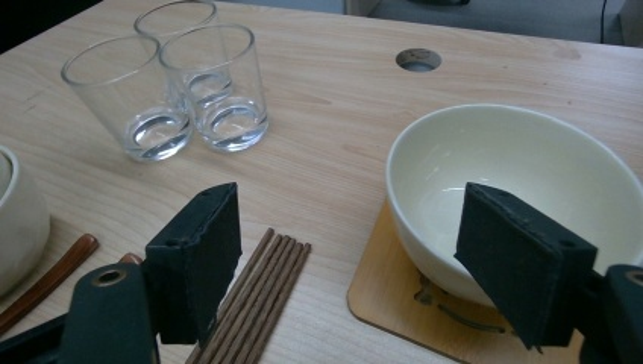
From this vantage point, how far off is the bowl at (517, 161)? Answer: Looks like 20.9 cm.
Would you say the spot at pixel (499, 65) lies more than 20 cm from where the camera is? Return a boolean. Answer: true
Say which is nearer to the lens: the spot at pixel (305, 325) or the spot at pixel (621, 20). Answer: Going with the spot at pixel (305, 325).
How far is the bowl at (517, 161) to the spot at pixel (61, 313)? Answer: Around 30.8 cm.
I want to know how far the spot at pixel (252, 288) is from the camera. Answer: Roughly 20.9 cm.
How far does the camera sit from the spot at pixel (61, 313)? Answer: Estimated at 21.1 cm.
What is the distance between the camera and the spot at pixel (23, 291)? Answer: Approximately 22.2 cm.
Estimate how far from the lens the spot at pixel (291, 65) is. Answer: It's 37.8 cm away.
